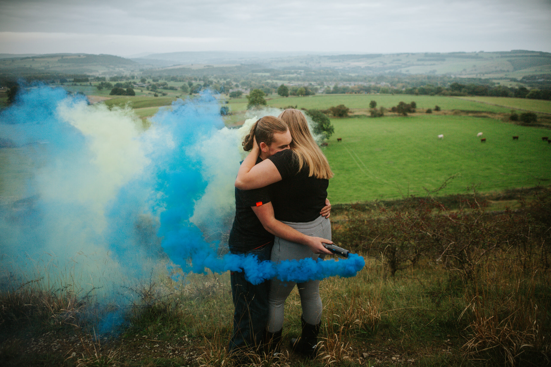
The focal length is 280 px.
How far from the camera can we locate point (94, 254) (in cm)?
378

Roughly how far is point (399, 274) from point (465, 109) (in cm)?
5847

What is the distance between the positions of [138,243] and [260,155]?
2.59 meters

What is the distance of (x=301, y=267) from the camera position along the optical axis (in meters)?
2.01

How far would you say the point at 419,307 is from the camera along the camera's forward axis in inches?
119

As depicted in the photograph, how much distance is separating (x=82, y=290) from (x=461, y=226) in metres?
6.85

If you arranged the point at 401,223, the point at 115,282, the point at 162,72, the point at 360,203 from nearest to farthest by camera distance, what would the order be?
the point at 115,282
the point at 401,223
the point at 162,72
the point at 360,203

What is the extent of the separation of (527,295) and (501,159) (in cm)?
4192

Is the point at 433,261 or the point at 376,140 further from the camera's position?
the point at 376,140

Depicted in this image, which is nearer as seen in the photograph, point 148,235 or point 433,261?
point 148,235

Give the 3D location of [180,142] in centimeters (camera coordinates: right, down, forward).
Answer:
(-125, -54, 366)

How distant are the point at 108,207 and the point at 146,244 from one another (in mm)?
800

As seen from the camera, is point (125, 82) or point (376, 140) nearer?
point (125, 82)

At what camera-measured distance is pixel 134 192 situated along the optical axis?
12.4 ft

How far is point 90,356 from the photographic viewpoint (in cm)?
229

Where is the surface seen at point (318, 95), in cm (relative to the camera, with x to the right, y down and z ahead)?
(1071, -2163, 6838)

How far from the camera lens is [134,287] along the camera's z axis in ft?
10.7

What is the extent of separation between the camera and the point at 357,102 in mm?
64125

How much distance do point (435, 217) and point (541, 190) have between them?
22.5 feet

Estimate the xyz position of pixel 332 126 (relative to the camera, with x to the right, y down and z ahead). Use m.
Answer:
(8.55, -8.47, 41.44)

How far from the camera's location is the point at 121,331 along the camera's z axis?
2678mm

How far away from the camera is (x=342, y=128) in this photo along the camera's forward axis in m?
48.2

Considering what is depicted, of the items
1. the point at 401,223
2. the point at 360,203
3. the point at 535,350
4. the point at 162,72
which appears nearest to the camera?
the point at 535,350
